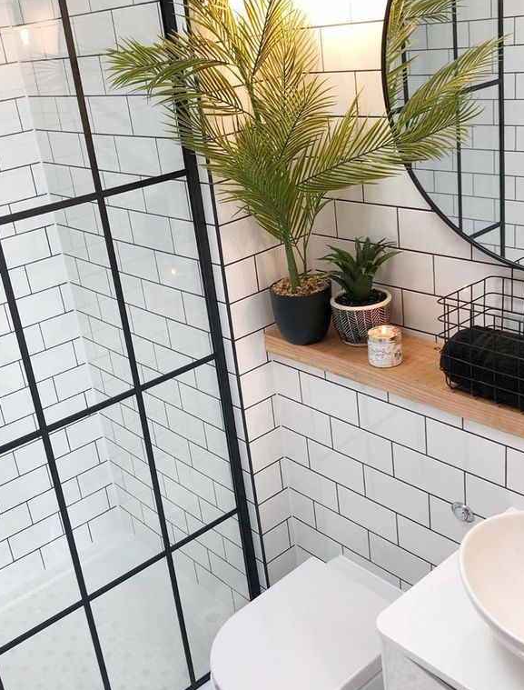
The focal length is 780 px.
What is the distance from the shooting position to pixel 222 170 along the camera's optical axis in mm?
1752

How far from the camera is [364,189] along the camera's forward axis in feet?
6.55

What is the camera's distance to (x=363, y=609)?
1978 mm

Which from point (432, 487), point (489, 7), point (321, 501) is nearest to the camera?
point (489, 7)

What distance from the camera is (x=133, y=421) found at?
79.2 inches

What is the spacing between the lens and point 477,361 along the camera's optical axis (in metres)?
1.68

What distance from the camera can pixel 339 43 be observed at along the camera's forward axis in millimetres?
1884

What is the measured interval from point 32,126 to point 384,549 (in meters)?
1.43

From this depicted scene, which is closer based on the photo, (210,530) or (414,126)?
(414,126)

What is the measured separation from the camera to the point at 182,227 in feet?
6.52

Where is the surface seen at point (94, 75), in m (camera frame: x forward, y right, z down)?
(1.75, -0.38, -0.60)

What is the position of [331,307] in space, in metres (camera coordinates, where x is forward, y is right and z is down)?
(2.05, 0.18, -0.10)

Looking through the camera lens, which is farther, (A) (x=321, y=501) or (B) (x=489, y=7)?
(A) (x=321, y=501)

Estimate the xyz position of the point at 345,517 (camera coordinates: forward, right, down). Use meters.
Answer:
(2.26, 0.24, 0.50)

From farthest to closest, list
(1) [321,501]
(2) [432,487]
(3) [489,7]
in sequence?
(1) [321,501] → (2) [432,487] → (3) [489,7]

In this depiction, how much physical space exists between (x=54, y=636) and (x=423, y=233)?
137 centimetres

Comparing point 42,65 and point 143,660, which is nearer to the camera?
point 42,65

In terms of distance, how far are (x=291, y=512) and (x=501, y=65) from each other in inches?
56.4

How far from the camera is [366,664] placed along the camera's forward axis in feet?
5.91

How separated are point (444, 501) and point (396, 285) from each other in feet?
1.82

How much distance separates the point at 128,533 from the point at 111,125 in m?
1.04

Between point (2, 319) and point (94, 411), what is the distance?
35 centimetres

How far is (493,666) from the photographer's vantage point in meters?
1.36
